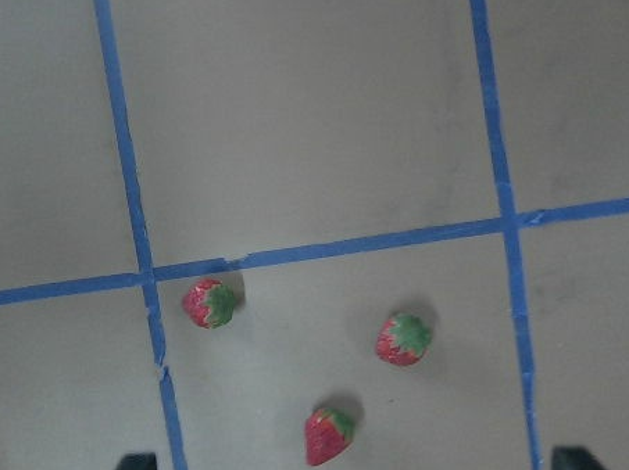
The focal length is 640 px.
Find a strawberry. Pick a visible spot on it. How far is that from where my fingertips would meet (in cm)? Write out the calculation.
Where the fingertips would meet: pixel (350, 464), depth: about 16.0 cm
Strawberry: pixel (403, 340), depth: about 40.2 cm
Ahead = object depth - fingertip depth = 40.2 - 16.0 = 24.2 cm
Right of the fingertips: about 5.1 cm
Down from the fingertips: about 0.9 cm
Total distance = sqrt(ahead^2 + right^2 + down^2) = sqrt(24.2^2 + 5.1^2 + 0.9^2) = 24.7 cm
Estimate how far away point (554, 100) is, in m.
0.413
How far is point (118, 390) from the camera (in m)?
0.446
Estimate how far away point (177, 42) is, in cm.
42.3
